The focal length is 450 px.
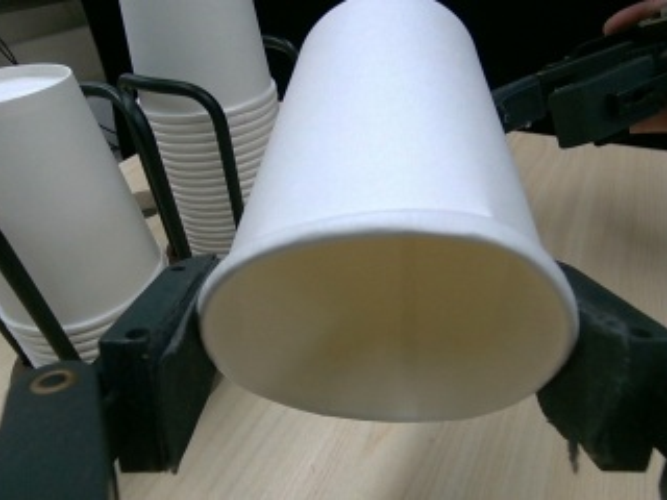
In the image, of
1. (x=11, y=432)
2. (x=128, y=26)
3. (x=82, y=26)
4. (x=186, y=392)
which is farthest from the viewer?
(x=82, y=26)

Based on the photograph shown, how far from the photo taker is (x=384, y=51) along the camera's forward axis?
83 millimetres

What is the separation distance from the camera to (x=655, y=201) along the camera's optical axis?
0.335m

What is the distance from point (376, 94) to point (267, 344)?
0.044 m

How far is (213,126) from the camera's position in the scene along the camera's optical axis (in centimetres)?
20.2

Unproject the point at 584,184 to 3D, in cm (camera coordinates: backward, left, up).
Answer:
(-35.9, -19.9, 5.2)

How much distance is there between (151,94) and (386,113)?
184 mm

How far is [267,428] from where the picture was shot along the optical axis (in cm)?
20.3

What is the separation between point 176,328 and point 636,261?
0.986ft

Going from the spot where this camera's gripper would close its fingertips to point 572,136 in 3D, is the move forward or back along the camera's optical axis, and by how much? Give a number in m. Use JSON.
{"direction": "forward", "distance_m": 0.066}

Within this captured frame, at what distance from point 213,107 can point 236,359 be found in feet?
0.488

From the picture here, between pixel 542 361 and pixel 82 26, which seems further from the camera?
pixel 82 26

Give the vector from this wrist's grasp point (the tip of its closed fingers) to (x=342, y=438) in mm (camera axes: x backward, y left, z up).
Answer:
(-85, 4, -75)

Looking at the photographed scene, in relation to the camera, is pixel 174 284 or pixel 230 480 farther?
pixel 230 480

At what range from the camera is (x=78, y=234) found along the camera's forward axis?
0.170 meters

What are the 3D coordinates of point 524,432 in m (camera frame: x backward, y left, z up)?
(-0.196, -0.083, -0.079)

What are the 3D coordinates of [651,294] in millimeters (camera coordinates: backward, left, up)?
(-259, -181, -26)

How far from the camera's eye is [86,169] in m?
0.167

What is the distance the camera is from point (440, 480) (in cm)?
18.2

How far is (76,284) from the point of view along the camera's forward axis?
6.92 inches

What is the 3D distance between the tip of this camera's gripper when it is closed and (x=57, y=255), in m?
0.125

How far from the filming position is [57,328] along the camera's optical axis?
0.161m

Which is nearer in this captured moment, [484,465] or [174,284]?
[174,284]

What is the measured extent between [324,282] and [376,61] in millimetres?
43

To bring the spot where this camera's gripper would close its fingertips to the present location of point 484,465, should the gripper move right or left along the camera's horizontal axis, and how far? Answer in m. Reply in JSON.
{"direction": "right", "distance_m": 0.054}

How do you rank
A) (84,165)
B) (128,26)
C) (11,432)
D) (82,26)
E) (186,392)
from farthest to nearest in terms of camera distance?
(82,26), (128,26), (84,165), (186,392), (11,432)

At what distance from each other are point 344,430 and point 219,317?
0.492ft
